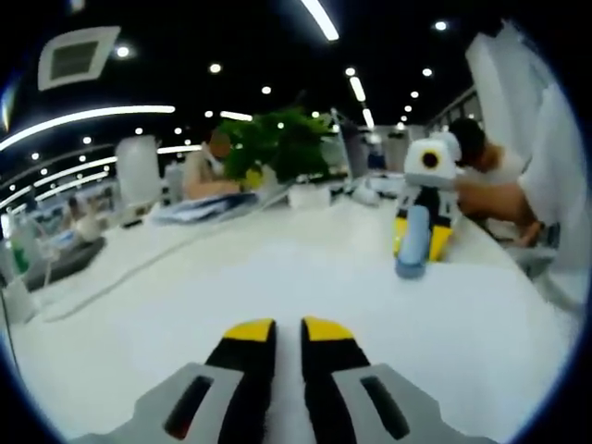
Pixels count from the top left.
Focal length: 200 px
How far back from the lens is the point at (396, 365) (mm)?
78 mm.
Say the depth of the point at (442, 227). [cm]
Roughly 16.7 cm from the viewpoint.
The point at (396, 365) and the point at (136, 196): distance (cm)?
approx 518.4 cm
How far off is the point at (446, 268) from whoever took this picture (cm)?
Around 15.3 cm.
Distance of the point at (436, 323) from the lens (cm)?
Its depth is about 9.7 cm.
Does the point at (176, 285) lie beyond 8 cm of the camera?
yes
